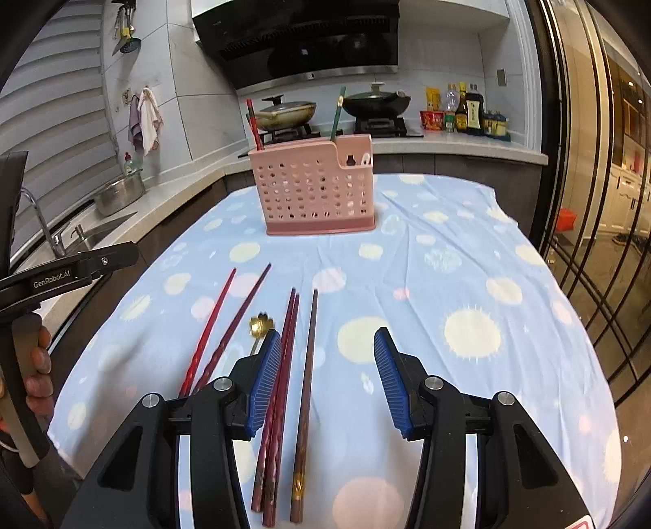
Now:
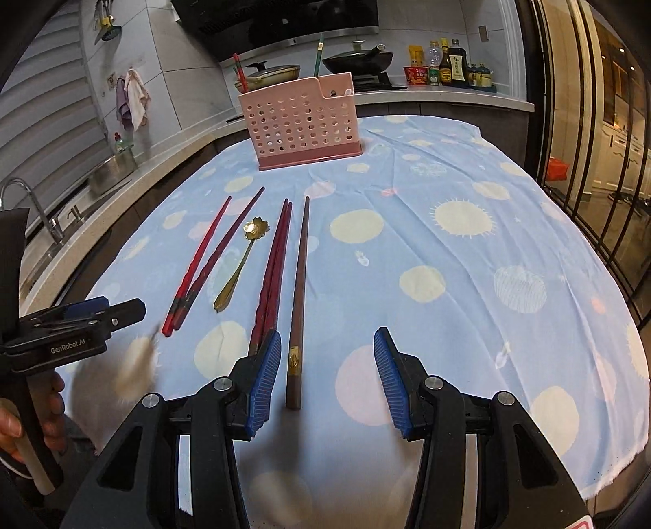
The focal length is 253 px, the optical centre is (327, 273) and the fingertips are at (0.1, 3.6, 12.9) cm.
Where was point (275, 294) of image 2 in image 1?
[280, 416]
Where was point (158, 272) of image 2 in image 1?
[160, 350]
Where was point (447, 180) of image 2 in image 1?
[461, 277]
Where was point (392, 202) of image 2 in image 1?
[403, 310]
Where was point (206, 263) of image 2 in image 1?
[210, 359]
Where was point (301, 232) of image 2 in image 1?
[308, 340]
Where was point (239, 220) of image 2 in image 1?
[244, 307]
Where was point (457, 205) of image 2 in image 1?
[468, 315]
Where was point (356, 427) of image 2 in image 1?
out of view
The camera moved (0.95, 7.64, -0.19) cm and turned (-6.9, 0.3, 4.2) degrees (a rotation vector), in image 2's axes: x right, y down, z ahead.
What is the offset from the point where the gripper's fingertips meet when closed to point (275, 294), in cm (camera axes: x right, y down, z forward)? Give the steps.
Match in image 1: (280, 416)
Lens distortion: too large to triangulate
Depth ~ 18.8 cm
Right of the camera = (x - centre x) * depth / focal length = (275 - 327) * 18.8 / 253 = -3.9 cm
Down from the camera = (y - centre y) * depth / focal length = (294 - 273) * 18.8 / 253 = 1.6 cm
From the fingertips = (right, down, depth) - fingertips = (-3.9, 1.6, 18.8) - (0.1, 3.6, 12.9) = (-4.0, -2.0, 5.9) cm
Would the fingertips close on that exact spot? no
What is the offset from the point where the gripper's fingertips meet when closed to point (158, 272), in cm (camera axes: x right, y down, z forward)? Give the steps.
Match in image 1: (160, 350)
Lens distortion: too large to triangulate
Depth ~ 25.0 cm
Right of the camera ~ -19.8 cm
Down from the camera ~ -0.2 cm
From the fingertips = (right, down, depth) - fingertips = (-19.8, -0.2, 25.0) - (0.1, 3.6, 12.9) = (-19.9, -3.8, 12.1) cm
Would the fingertips close on that exact spot? no
